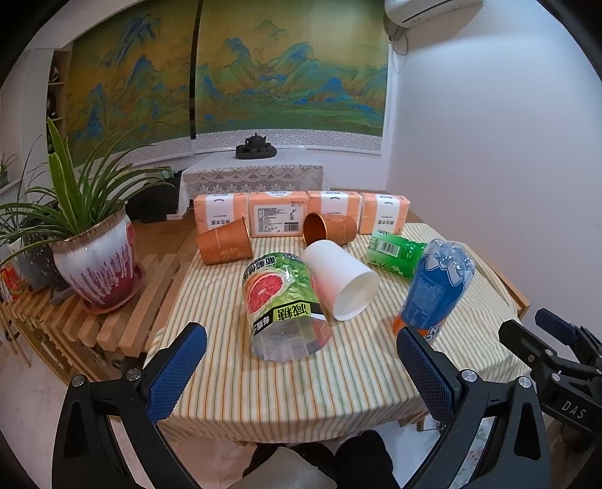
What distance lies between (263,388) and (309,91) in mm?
1783

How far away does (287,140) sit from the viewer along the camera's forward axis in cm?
158.3

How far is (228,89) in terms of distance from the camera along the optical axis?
51.10 inches

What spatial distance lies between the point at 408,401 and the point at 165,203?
145.4 cm

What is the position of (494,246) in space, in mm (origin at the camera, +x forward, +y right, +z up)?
(765, 863, 43)

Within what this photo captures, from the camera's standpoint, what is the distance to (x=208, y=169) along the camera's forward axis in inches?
39.49

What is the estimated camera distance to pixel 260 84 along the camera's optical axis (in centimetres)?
131.0

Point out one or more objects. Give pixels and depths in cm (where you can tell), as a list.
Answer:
- potted plant (94, 263)
- white paper cup (338, 278): 26.0 cm
- slatted wooden bench (124, 312): 29.3 cm
- clear grapefruit-label cup (282, 301)
- green cup (395, 252): 35.0 cm

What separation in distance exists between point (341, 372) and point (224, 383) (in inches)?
4.87

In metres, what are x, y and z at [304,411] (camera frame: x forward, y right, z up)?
(0.186, 0.003, -0.148)

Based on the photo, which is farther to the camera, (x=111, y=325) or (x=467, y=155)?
(x=467, y=155)

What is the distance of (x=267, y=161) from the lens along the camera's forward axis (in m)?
1.115

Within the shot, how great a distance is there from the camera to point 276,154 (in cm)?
131.1

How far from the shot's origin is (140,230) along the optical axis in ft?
3.755

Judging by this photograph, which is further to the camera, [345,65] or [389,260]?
[345,65]

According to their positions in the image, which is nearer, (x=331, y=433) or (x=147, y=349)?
(x=331, y=433)

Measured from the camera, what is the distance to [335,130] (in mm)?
1569

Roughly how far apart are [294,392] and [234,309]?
0.142 meters
